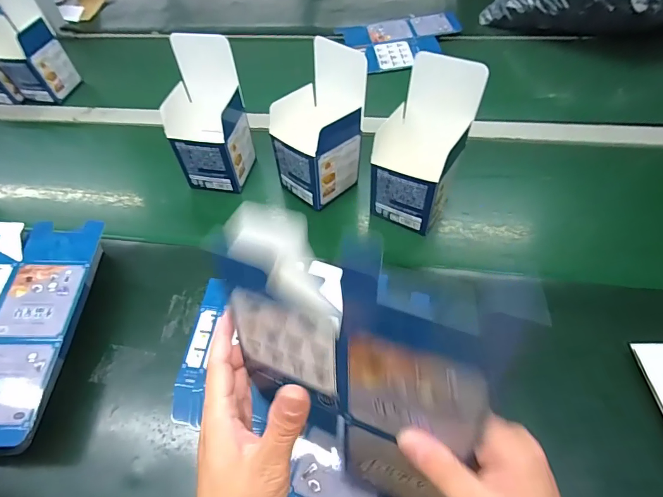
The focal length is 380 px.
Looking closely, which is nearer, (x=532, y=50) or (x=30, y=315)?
(x=30, y=315)

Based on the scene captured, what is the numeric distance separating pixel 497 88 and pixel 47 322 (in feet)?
2.967

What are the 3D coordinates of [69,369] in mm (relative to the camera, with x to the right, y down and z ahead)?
(-289, 133, 403)

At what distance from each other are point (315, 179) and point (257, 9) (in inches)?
22.88

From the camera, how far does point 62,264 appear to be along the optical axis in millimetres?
408

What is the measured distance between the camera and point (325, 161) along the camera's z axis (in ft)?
1.532

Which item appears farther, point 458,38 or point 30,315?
point 458,38

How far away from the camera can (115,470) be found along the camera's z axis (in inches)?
13.71

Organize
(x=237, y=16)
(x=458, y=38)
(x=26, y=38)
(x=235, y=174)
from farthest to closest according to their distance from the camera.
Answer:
(x=237, y=16) → (x=458, y=38) → (x=26, y=38) → (x=235, y=174)

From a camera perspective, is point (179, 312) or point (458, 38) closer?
point (179, 312)

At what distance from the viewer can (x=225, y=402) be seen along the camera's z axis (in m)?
0.229

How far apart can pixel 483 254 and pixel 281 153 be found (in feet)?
0.939

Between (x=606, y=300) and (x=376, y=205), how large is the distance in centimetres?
27.3

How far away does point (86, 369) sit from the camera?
1.306ft

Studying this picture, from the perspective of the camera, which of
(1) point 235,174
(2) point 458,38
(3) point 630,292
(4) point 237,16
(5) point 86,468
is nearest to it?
(5) point 86,468

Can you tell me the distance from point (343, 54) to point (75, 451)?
0.499 meters

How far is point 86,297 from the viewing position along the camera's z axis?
451 millimetres

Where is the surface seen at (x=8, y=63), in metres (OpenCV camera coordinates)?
(-0.555, -0.318, 0.624)

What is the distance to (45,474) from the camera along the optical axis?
35.3 cm

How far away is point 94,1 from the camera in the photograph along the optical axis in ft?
2.782

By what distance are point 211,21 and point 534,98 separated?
2.376 ft

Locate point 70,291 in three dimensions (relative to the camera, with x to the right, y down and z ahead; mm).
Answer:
(-280, 46, 393)

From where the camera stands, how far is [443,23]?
73.6cm
